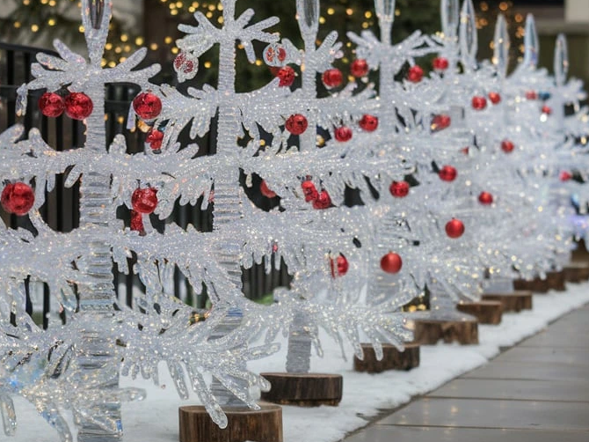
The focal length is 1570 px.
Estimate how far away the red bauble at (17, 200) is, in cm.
401.6
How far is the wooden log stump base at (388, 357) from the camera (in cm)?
765.2
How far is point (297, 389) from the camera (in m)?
6.527
